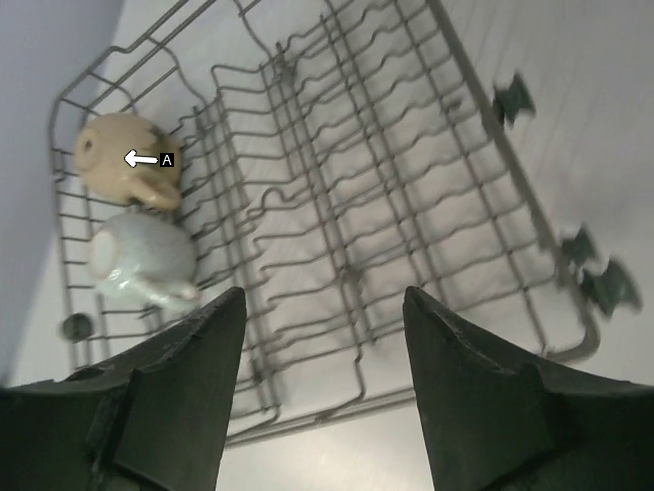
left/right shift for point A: Left by 8 in
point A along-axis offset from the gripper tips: 10 in
